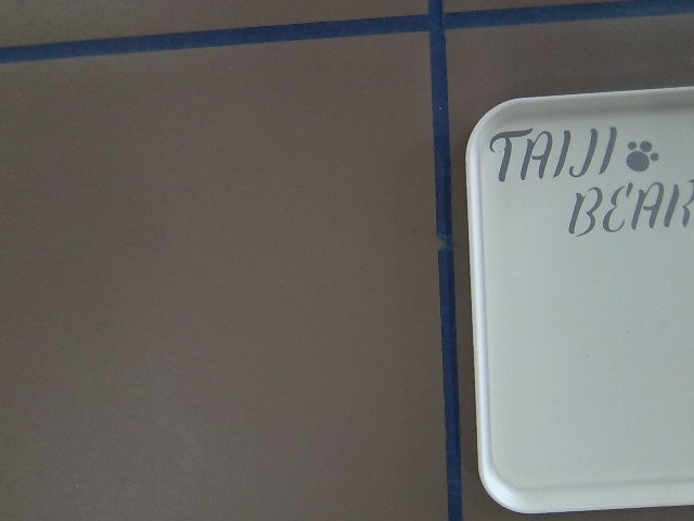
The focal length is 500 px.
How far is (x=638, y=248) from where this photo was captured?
320 millimetres

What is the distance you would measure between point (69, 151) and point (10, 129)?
0.04m

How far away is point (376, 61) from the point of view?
0.31m

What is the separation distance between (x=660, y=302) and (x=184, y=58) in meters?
0.34

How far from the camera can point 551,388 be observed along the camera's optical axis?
33.0 centimetres

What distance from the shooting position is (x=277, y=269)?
1.088 ft

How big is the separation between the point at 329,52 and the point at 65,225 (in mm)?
205

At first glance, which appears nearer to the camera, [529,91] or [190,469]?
[529,91]

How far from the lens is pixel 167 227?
13.02 inches

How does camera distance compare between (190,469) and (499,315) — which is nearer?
(499,315)

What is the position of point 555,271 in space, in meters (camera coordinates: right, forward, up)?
(0.133, 0.323, -0.005)

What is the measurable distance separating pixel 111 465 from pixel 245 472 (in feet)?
0.31

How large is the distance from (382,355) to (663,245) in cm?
19.2

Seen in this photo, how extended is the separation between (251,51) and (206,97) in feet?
0.13

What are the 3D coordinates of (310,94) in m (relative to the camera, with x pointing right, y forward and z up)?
(-0.023, 0.318, 0.106)

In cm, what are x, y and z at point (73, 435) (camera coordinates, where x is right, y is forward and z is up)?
(-19.0, 34.9, -12.0)

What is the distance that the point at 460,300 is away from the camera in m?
0.33

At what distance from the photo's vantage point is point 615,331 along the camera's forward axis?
1.068 ft

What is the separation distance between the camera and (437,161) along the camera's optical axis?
32.0 cm

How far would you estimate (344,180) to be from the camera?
0.32 m

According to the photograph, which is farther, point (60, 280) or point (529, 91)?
point (60, 280)
